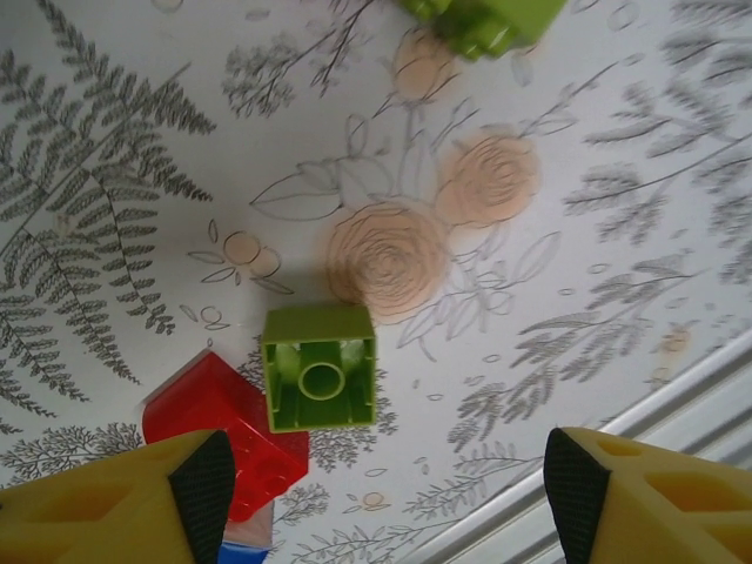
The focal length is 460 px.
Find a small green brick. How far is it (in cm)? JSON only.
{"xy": [317, 347], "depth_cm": 13.6}
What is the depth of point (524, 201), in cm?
14.2
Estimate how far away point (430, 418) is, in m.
0.171
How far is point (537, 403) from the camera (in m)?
0.175
